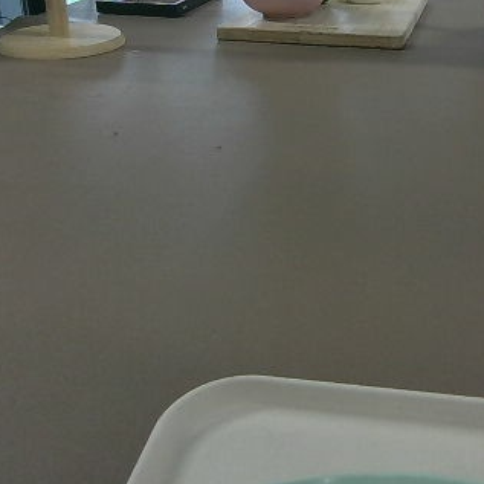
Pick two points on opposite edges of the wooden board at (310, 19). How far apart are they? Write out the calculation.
True size ≈ 24.8 cm
Opposite edges: (228, 19), (417, 19)
Size in pixels = 417 - 228 = 189 px
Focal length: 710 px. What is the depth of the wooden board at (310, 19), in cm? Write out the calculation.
Distance = focal length * true size / size in pixels = 710 * 24.8 / 189 = 93.2 cm
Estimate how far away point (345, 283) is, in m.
0.375
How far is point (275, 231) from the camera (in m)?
0.429
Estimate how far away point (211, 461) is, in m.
0.258
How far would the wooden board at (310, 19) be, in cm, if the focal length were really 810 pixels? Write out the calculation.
Distance = focal length * true size / size in pixels = 810 * 24.8 / 189 = 106.3 cm
